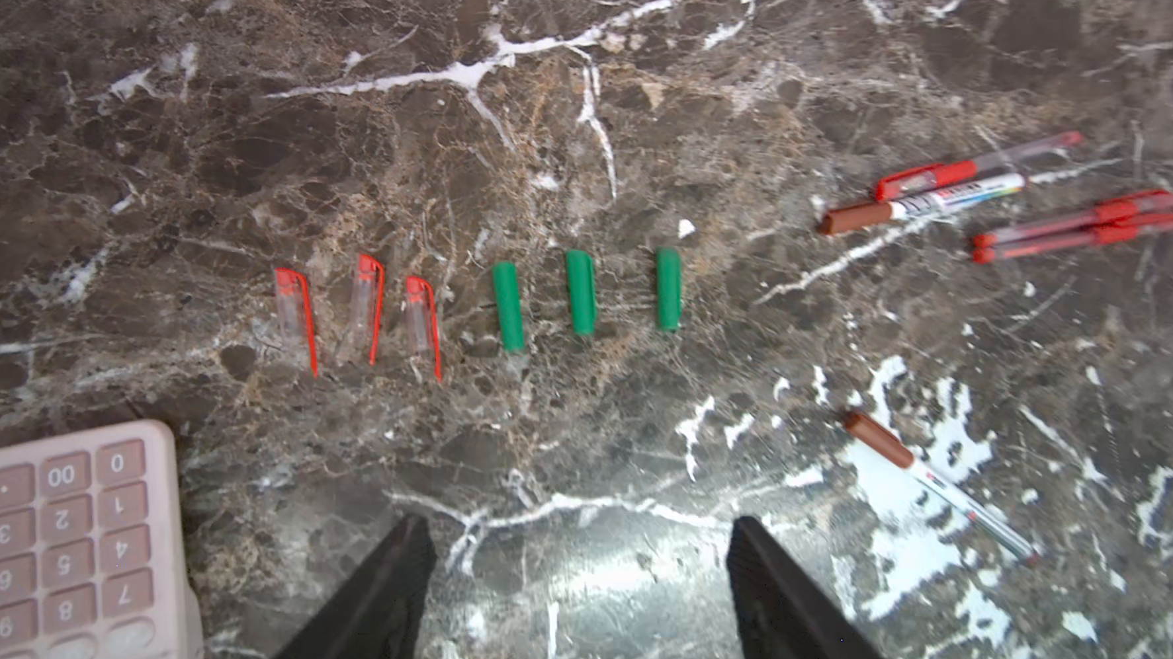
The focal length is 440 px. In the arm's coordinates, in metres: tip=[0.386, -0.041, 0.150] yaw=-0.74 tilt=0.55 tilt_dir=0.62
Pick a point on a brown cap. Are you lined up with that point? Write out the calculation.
Brown cap: pixel (863, 215)
Going straight down, the gripper lands at: (535, 411)
Gap right in the image: about 0.189 m
Gap up in the image: about 0.102 m
Image right, in the arm's axes = (cos(yaw), sin(yaw)) = (cos(-0.74), sin(-0.74)) = (0.738, -0.674)
Image up, in the arm's axes = (-sin(yaw), cos(yaw)) = (0.674, 0.738)
Move = gap right * image right + gap up * image up = 0.189 * (0.738, -0.674) + 0.102 * (0.674, 0.738) = (0.208, -0.052) m
New position = tip + move = (0.386, -0.041) + (0.208, -0.052) = (0.594, -0.093) m
Length of the move = sqrt(0.208^2 + (-0.052)^2) = 0.214 m
Lined up (within 0.02 m)? 0.214 >= 0.02, so no
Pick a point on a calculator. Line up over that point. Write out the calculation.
Calculator: pixel (78, 609)
Going straight down, the gripper lands at: (535, 411)
Gap right in the image: about -0.191 m
Gap up in the image: about -0.068 m
Image right, in the arm's axes = (cos(yaw), sin(yaw)) = (cos(-0.74), sin(-0.74)) = (0.738, -0.674)
Image up, in the arm's axes = (-sin(yaw), cos(yaw)) = (0.674, 0.738)
Move = gap right * image right + gap up * image up = -0.191 * (0.738, -0.674) + (-0.068) * (0.674, 0.738) = (-0.187, 0.079) m
New position = tip + move = (0.386, -0.041) + (-0.187, 0.079) = (0.199, 0.038) m
Length of the move = sqrt((-0.187)^2 + 0.079^2) = 0.203 m
Lined up before the move (within 0.02 m)? 0.203 >= 0.02, so no
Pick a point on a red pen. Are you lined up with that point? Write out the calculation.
Red pen: pixel (920, 179)
Going straight down, the gripper lands at: (535, 411)
Gap right in the image: about 0.229 m
Gap up in the image: about 0.123 m
Image right, in the arm's axes = (cos(yaw), sin(yaw)) = (cos(-0.74), sin(-0.74)) = (0.738, -0.674)
Image up, in the arm's axes = (-sin(yaw), cos(yaw)) = (0.674, 0.738)
Move = gap right * image right + gap up * image up = 0.229 * (0.738, -0.674) + 0.123 * (0.674, 0.738) = (0.252, -0.064) m
New position = tip + move = (0.386, -0.041) + (0.252, -0.064) = (0.638, -0.105) m
Length of the move = sqrt(0.252^2 + (-0.064)^2) = 0.260 m
Lined up (within 0.02 m)? 0.260 >= 0.02, so no
